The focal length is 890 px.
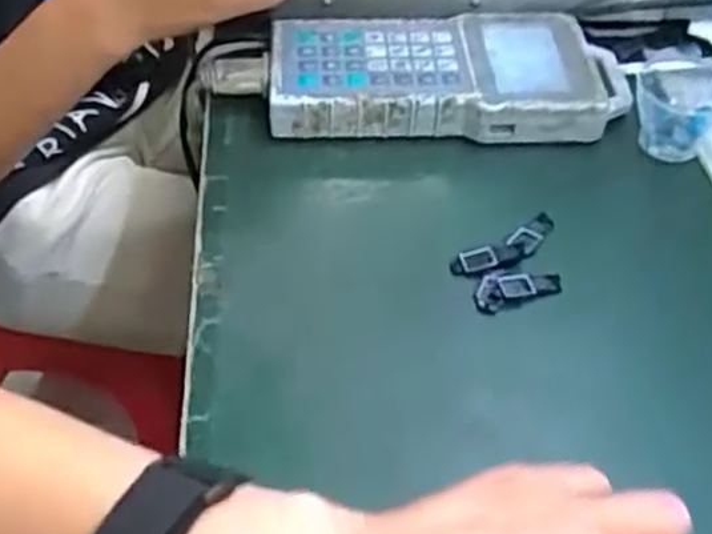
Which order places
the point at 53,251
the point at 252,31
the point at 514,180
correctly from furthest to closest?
the point at 53,251 → the point at 252,31 → the point at 514,180

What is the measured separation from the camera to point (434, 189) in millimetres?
522

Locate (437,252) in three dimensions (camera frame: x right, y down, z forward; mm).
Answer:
(44, -8, 482)

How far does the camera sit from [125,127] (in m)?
0.795

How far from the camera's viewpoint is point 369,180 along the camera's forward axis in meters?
0.524

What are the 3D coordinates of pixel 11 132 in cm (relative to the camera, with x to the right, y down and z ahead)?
(-23.0, -9.0, 59.1)

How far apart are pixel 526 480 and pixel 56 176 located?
0.533 meters

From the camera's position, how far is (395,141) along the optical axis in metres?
0.548

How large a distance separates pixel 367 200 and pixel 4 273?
333 millimetres

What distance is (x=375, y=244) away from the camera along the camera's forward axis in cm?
48.4

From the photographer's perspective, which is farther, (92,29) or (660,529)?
(92,29)

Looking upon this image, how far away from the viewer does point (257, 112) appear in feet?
1.817

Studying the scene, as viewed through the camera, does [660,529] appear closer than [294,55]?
Yes

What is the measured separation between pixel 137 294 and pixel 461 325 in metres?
0.325

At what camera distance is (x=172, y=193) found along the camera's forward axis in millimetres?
706

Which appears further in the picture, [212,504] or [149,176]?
[149,176]

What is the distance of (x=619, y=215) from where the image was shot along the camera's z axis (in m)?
0.516

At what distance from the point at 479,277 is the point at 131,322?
336 millimetres

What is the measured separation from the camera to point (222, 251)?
47.7 cm

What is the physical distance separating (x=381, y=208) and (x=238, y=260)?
88 millimetres

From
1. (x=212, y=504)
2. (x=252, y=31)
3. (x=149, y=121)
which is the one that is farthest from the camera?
(x=149, y=121)

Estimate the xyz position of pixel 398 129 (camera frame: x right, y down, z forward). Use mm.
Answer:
(26, -83, 545)

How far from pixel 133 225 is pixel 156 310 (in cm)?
6.9
